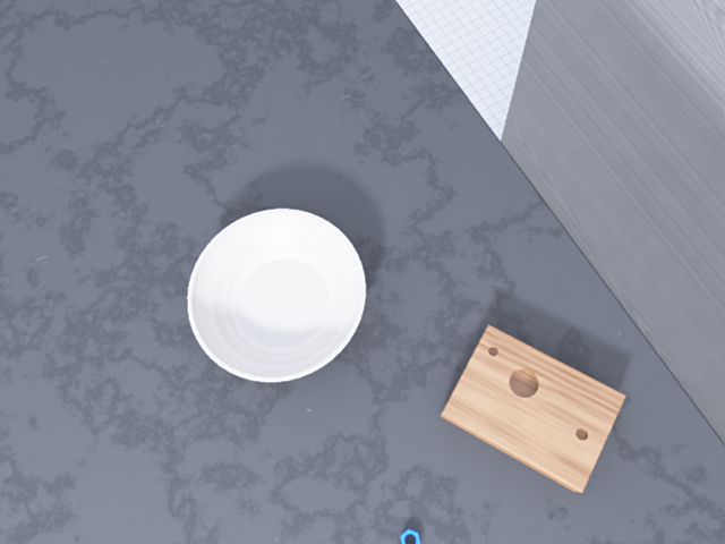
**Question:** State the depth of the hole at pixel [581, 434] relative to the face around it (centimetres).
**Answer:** 0.4cm

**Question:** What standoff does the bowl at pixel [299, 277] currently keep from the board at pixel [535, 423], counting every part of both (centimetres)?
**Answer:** 6.5cm

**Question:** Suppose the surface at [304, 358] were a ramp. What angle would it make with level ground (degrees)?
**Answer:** 41 degrees

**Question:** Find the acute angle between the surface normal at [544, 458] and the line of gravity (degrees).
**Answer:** 0 degrees

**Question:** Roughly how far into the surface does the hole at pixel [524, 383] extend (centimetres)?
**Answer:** 0.8cm

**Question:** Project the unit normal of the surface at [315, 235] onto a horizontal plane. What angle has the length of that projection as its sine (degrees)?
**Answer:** 46 degrees

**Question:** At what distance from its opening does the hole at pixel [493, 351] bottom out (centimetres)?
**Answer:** 0.4cm

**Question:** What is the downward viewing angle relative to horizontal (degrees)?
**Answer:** 71 degrees

